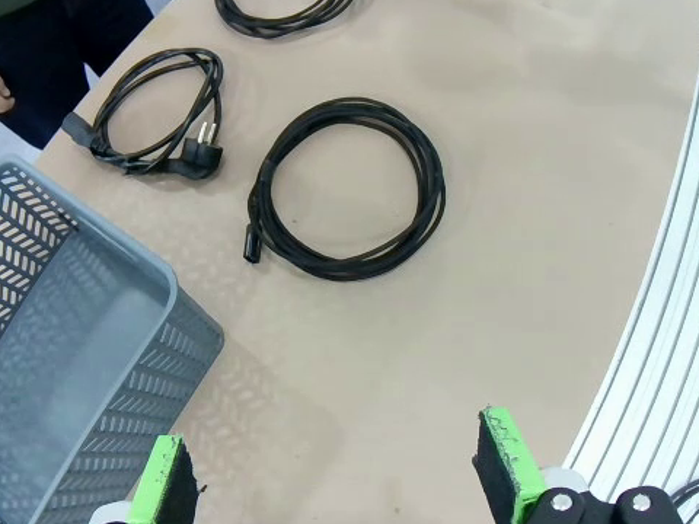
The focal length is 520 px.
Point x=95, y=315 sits 43 centimeters from the camera.
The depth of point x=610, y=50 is 50 centimeters.
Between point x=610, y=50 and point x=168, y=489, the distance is 58 centimeters.
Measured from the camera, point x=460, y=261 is 43 centimeters away.
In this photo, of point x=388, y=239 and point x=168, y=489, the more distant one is point x=388, y=239.
